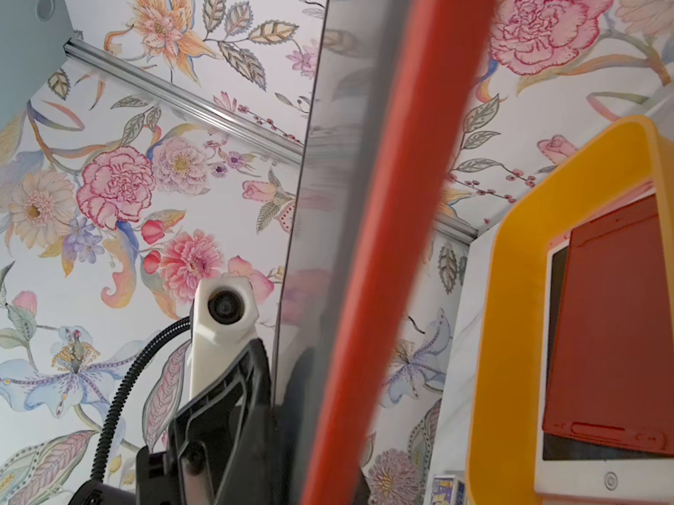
To line the gripper up with the white-framed tablet at (x=577, y=472), it needs to move 261 millimeters right.
For the fingertips to be even with the white-framed tablet at (x=577, y=472), the arm must advance 180 millimeters.
For the jaws to point directly at the white-framed tablet at (x=577, y=472), the camera frame direction is down.
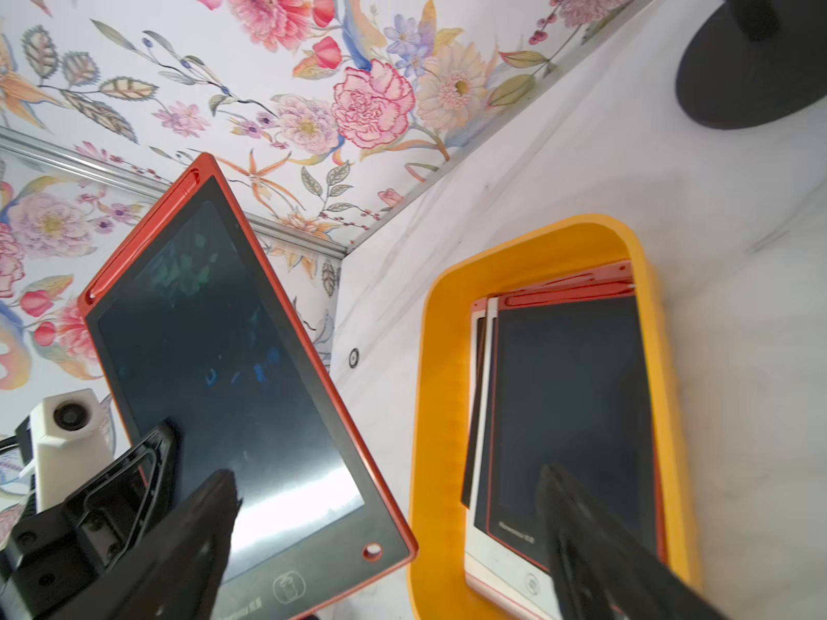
To line the gripper up with the red tablet at (x=205, y=352), it needs to move 98 millimeters left.
For the fingertips to be even with the red tablet at (x=205, y=352), the arm must advance 94 millimeters.
